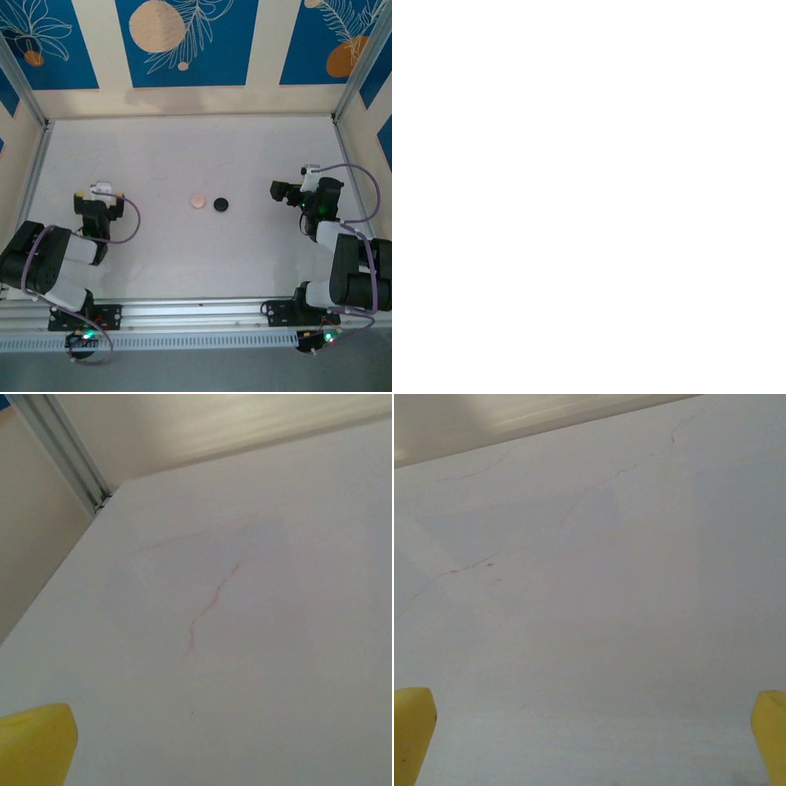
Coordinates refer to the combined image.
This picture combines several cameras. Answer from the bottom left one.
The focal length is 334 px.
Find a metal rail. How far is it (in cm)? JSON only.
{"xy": [63, 449], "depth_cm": 45.4}
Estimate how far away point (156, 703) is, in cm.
19.7
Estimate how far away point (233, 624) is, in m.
0.224
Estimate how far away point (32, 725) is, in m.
0.082
